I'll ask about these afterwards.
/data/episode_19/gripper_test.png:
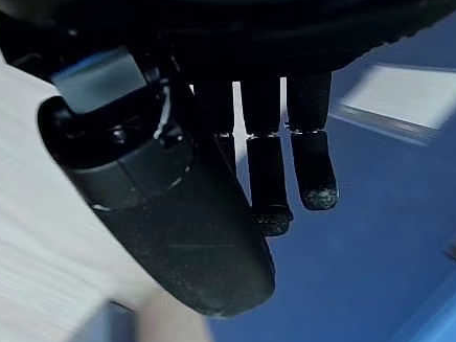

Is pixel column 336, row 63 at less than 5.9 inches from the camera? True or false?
true
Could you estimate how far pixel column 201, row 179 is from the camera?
approximately 2.5 inches
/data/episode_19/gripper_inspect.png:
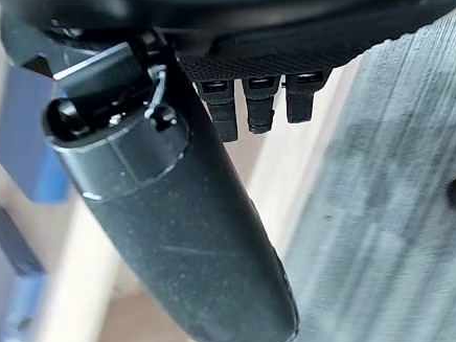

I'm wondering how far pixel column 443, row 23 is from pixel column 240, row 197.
approximately 25.1 inches
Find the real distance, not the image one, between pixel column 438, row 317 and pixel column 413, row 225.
approximately 5.8 inches
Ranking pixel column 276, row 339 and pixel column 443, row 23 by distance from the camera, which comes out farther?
pixel column 443, row 23
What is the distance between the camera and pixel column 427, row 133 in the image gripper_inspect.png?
approximately 21.5 inches
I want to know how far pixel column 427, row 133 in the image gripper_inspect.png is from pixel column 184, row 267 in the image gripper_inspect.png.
approximately 23.4 inches
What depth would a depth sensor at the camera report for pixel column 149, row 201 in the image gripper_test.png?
approximately 2.4 inches
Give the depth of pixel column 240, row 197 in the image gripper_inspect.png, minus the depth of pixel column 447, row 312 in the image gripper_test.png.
-2.7 inches
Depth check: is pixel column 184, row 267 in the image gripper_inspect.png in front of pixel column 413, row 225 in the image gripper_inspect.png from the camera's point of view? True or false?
true
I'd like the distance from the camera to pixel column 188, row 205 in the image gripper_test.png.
approximately 2.5 inches
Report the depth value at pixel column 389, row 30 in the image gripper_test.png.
approximately 2.3 inches
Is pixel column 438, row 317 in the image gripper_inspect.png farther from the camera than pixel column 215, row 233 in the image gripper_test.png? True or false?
true
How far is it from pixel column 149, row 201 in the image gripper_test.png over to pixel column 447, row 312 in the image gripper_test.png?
approximately 5.8 inches
